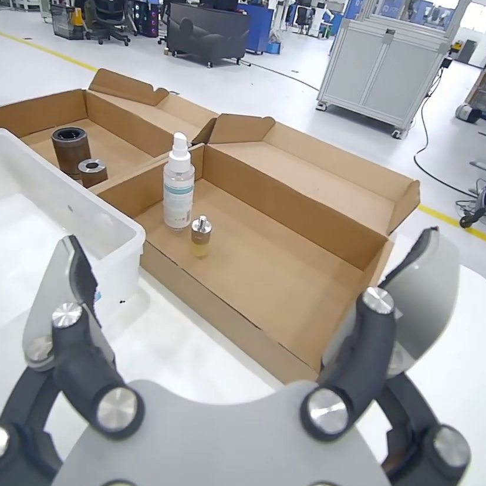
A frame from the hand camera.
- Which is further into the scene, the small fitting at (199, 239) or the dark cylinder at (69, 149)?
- the dark cylinder
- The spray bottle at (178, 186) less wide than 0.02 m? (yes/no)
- no
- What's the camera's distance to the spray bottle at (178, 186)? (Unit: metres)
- 0.359 m
